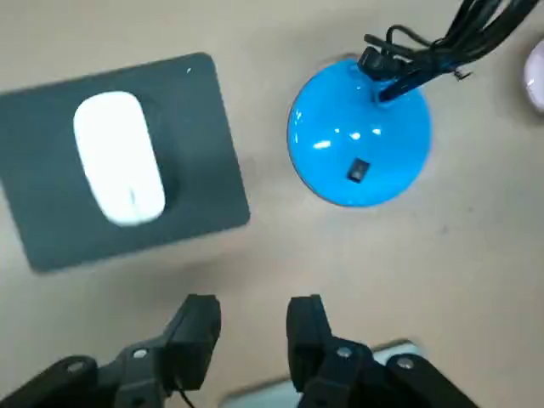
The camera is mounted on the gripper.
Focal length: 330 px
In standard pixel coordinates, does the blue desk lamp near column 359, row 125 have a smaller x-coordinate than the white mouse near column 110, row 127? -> No.
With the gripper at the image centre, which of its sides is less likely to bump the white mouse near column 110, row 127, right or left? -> Right.
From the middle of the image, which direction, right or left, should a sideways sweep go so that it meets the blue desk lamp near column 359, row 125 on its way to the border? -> Right.
